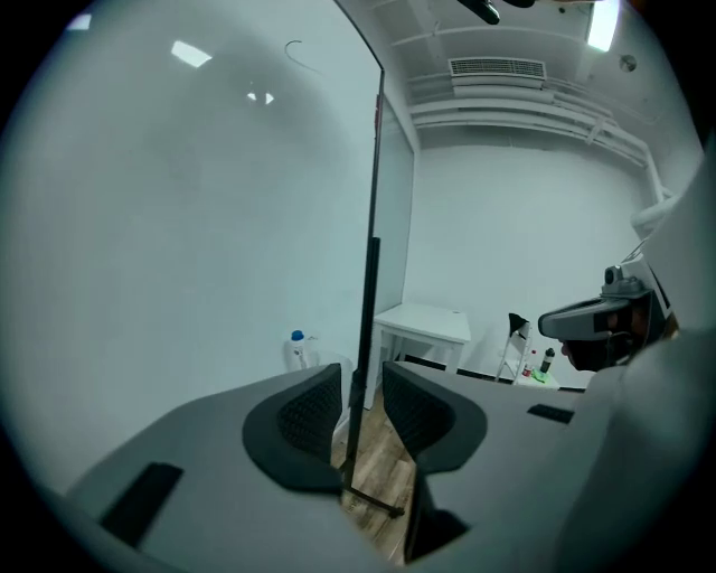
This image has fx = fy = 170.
hey which is further back, the spot at pixel <483, 292> or the spot at pixel <398, 350>
Tell me briefly.
the spot at pixel <398, 350>
From the viewpoint of this shot, is the spot at pixel <340, 207> under 400 millimetres away?
Yes
Given the spot at pixel <349, 130> and the spot at pixel <473, 364>, return the one closer to the camera. Tell me briefly.
The spot at pixel <349, 130> sits closer.
Next, the distance between the spot at pixel <331, 316> and the spot at pixel <349, 130>. Answer in mm. No need to be exact. Tell me briefly.
Around 335 millimetres, point to point.
Please give distance of the spot at pixel <473, 364> from the spot at pixel <356, 214>. Answer in mm. No need to be exact. Tell me briefly.
About 1960 millimetres apart.
Find the distance between the spot at pixel <356, 214> and the camera. Answer in mm. No need to be exact. Tell me briefly.
It's 306 millimetres away.
